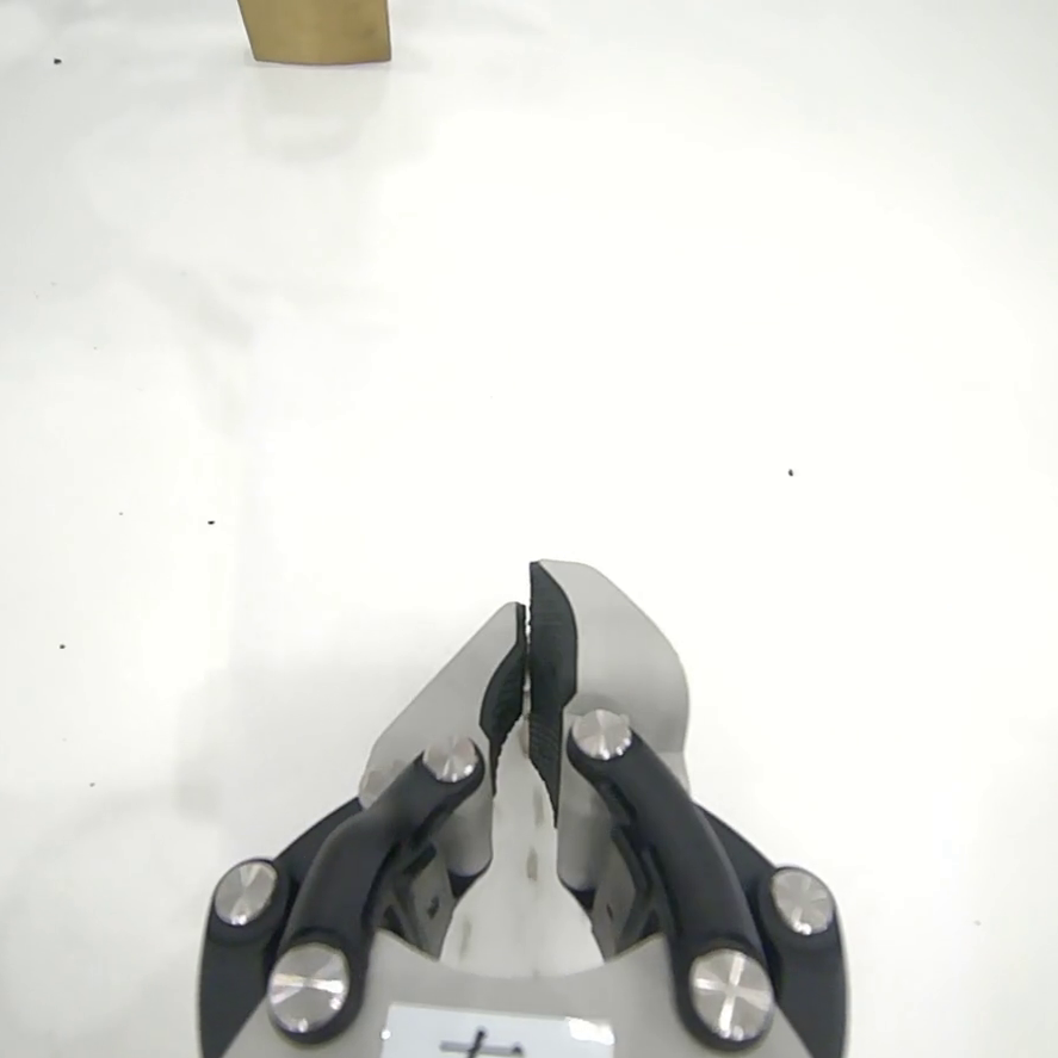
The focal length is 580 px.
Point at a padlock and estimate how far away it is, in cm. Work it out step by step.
Position in the image: (314, 30)
Edge pixels: (247, 32), (389, 32)
Span in the image = 389 - 247 = 142 px
Actual span ~ 4.3 cm
Distance from the camera = focal length * actual span / span in the image = 580 * 4.3 / 142 = 17.6 cm
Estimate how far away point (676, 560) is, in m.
0.148
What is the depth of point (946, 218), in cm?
17.0
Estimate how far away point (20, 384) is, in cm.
15.4
